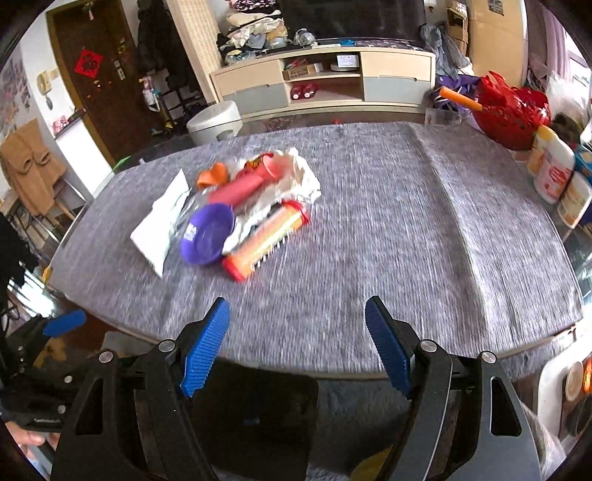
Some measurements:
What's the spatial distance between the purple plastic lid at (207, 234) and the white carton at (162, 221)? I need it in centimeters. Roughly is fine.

6

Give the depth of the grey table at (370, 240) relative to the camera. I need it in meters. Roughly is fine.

0.22

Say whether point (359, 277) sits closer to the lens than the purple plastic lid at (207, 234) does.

Yes.

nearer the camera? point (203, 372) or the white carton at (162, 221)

point (203, 372)

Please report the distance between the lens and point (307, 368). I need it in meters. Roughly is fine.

0.15

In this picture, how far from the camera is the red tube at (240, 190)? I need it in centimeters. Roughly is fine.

25

